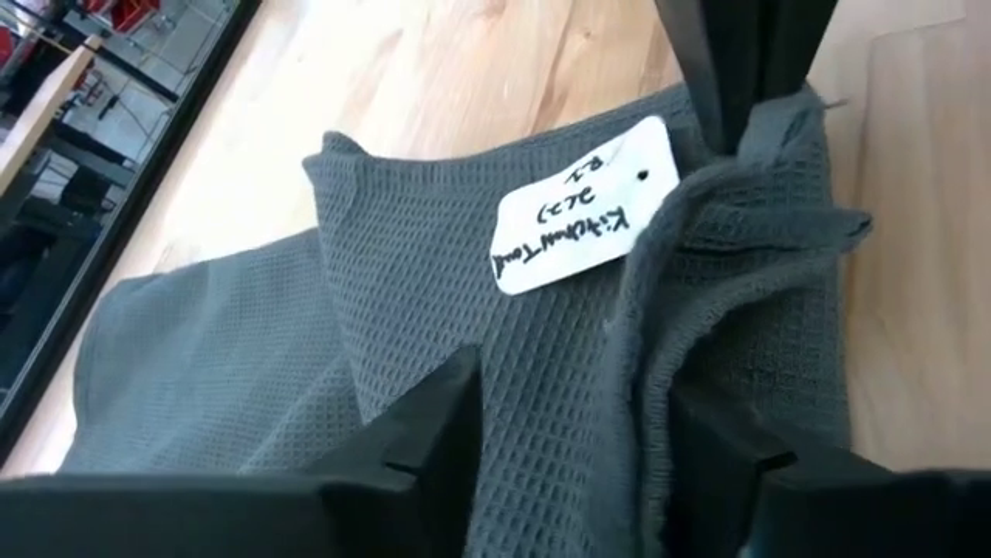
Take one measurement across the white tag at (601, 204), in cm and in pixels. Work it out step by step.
Real span ~ 5.2 cm
Endpoints: (492, 264), (674, 165)
Apparent span = sqrt((674 - 492)**2 + (264 - 165)**2) = 207 px
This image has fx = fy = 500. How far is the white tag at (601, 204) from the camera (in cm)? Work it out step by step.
Depth = focal length * real span / apparent span = 500 * 5.2 / 207 = 12.6 cm
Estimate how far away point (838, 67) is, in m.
0.150
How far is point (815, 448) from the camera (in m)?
0.062
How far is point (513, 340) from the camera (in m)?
0.129
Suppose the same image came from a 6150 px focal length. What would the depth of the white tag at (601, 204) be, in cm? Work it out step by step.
Depth = focal length * real span / apparent span = 6150 * 5.2 / 207 = 154.5 cm
